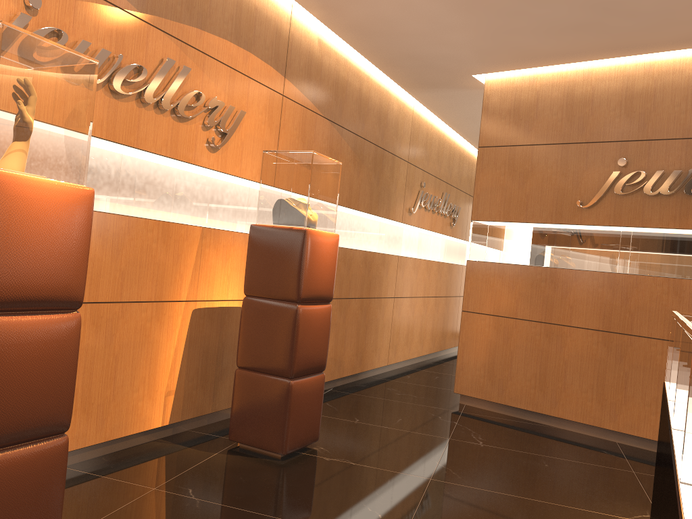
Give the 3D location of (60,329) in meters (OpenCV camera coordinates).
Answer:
(-1.08, 0.27, 2.28)

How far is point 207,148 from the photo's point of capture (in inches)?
162

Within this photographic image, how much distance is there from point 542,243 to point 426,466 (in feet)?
8.43

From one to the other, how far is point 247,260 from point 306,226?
1.60 ft

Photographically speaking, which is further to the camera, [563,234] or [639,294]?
[563,234]

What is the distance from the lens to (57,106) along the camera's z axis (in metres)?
2.22

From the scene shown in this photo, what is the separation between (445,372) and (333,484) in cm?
452

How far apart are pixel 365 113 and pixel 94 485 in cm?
433

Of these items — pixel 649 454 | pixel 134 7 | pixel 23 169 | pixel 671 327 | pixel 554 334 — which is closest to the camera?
pixel 23 169

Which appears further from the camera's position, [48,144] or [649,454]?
[649,454]

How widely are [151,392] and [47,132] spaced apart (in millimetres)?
2112

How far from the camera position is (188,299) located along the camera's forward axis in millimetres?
4072

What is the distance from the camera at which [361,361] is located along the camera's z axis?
6.65 metres

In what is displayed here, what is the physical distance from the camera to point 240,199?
4.49 meters

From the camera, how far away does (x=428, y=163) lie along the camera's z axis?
7971mm

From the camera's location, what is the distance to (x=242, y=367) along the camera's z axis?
401cm

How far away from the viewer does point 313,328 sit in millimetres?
3972

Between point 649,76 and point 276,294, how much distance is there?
12.3ft

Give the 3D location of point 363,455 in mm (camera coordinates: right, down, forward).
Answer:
(118, 1342, 4096)

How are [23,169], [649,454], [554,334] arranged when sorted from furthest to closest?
1. [554,334]
2. [649,454]
3. [23,169]

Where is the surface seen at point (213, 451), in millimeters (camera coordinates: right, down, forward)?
(-857, 1242, 3885)

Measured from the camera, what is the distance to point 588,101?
5423 mm

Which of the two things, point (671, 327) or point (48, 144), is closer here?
point (48, 144)
